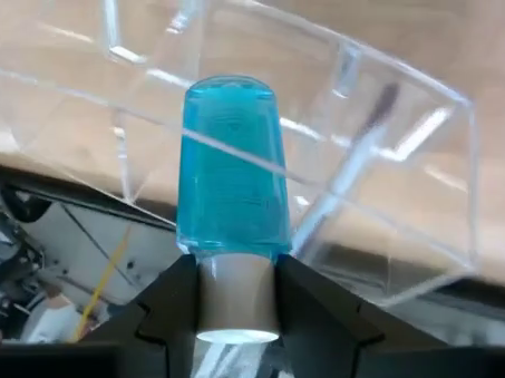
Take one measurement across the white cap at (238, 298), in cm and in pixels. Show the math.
Actual span: about 2.3 cm
Edges: (238, 253), (238, 342)
Span in the image = 342 - 253 = 89 px
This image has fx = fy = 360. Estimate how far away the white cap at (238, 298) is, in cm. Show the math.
Distance = focal length * actual span / span in the image = 360 * 2.3 / 89 = 9.3 cm
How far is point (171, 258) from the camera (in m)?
3.033
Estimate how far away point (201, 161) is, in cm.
11.3
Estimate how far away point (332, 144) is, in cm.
19.4
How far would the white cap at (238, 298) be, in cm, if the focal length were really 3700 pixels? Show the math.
Distance = focal length * actual span / span in the image = 3700 * 2.3 / 89 = 95.6 cm
